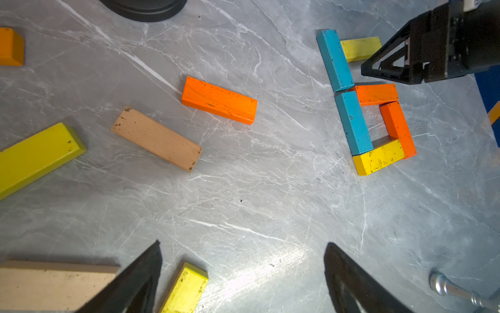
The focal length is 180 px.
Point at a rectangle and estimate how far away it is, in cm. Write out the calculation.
Pixel: (134, 126)
Edges: (150, 151), (164, 126)
Apparent size = √((164 − 150)² + (151 − 126)²) = 29 px
Physical size ≈ 2.9 cm
Distance from the camera = focal length × physical size / apparent size = 180 × 2.9 / 29 = 18.0 cm
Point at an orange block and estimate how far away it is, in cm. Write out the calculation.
Pixel: (205, 97)
Edges: (184, 90), (256, 111)
Apparent size = √((256 − 184)² + (111 − 90)²) = 75 px
Physical size ≈ 8.7 cm
Distance from the camera = focal length × physical size / apparent size = 180 × 8.7 / 75 = 20.9 cm
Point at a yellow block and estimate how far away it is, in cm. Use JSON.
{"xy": [374, 160], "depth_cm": 26.0}
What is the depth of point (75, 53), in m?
0.19
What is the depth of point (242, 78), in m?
0.24
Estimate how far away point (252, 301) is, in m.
0.20
